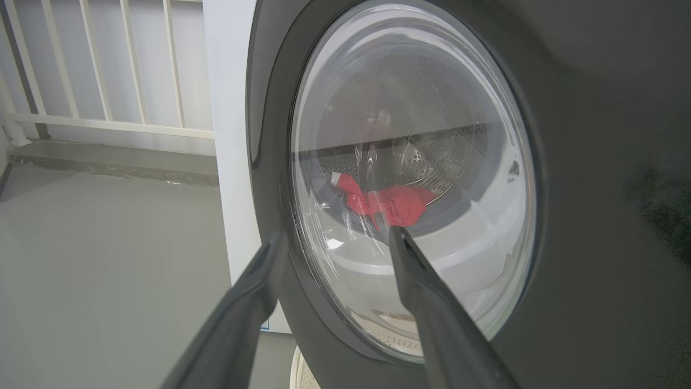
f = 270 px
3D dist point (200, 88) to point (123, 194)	20 inches.
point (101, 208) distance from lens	36 inches.
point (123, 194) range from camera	39 inches.
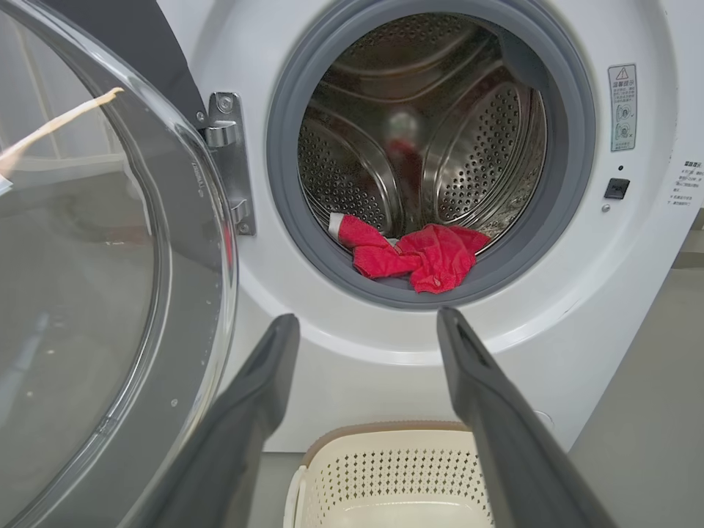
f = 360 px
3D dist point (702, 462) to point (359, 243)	26 inches.
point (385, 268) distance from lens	17 inches.
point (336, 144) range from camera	24 inches.
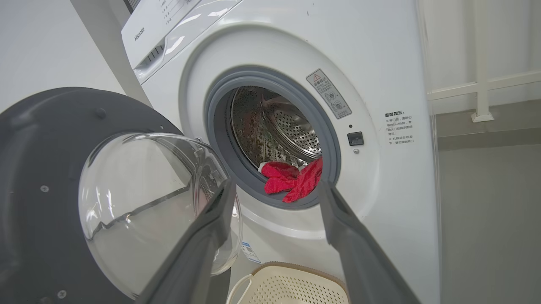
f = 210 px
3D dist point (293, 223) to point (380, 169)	11 inches.
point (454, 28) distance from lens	27 inches.
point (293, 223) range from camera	20 inches.
